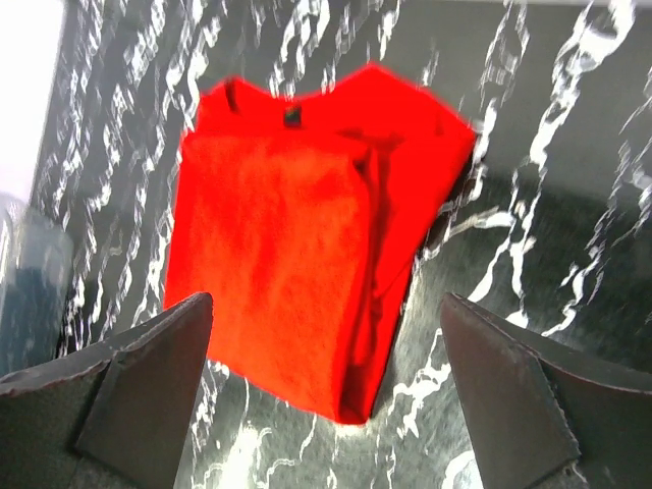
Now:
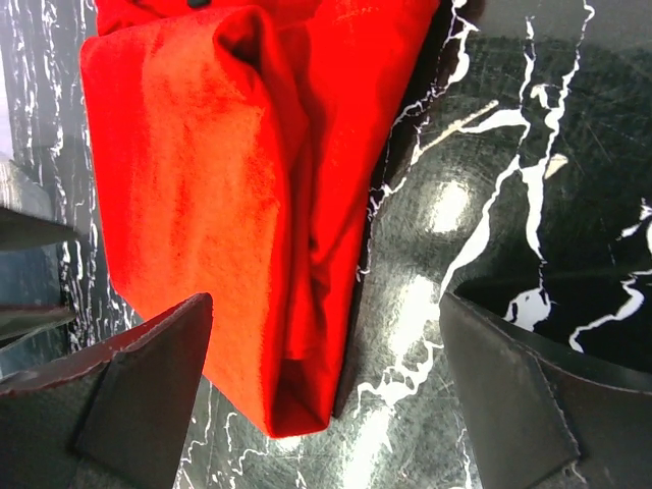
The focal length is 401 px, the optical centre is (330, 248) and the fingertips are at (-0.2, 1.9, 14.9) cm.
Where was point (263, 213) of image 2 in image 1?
[347, 263]
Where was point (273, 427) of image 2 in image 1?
[336, 416]
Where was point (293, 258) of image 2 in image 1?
[364, 293]
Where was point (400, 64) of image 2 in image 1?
[446, 186]
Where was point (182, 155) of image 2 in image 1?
[274, 221]
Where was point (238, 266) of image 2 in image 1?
[318, 298]
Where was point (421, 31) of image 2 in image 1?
[459, 167]
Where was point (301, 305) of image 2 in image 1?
[364, 326]
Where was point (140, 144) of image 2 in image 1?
[227, 210]
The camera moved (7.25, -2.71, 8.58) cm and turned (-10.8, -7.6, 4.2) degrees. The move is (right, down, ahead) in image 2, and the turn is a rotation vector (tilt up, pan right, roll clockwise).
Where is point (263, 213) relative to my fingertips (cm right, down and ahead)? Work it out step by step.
Match in image 1: (347, 263)
Lens distortion: small
Without the rotation = (347, 263) rotated by (10.8, 7.6, -4.2) degrees = (400, 183)
Parallax in x = 400 - 263 = 137 px
Pixels from centre = 400 - 330 = 70 px
Depth = (focal length * move right - pixels from centre * move ahead) / parallax = (401 * 7.25 - 70 * 8.58) / 137 = (2907.25 - 600.6) / 137 = 2306.65 / 137 = 16.8 cm
Right of the camera = (x - centre x) * depth / focal length = (263 - 330) * 16.8 / 401 = -2.8 cm
Down from the camera = (y - centre y) * depth / focal length = (213 - 248) * 16.8 / 401 = -1.5 cm
Offset = (right, down, depth) - fingertips = (-2.8, -1.5, 16.8) - (-0.2, 1.9, 14.9) = (-2.6, -3.4, 1.9) cm
Would the fingertips close on that exact spot? no
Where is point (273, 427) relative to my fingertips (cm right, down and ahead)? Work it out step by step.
Match in image 1: (336, 416)
Lens distortion: small
Without the rotation = (336, 416) rotated by (10.8, 7.6, -4.2) degrees = (397, 331)
Parallax in x = 397 - 273 = 124 px
Pixels from centre = 397 - 330 = 67 px
Depth = (focal length * move right - pixels from centre * move ahead) / parallax = (401 * 7.25 - 67 * 8.58) / 124 = (2907.25 - 574.86) / 124 = 2332.39 / 124 = 18.8 cm
Right of the camera = (x - centre x) * depth / focal length = (273 - 330) * 18.8 / 401 = -2.7 cm
Down from the camera = (y - centre y) * depth / focal length = (427 - 248) * 18.8 / 401 = 8.4 cm
Offset = (right, down, depth) - fingertips = (-2.7, 8.4, 18.8) - (-0.2, 1.9, 14.9) = (-2.5, 6.5, 3.9) cm
Would the fingertips close on that exact spot? no
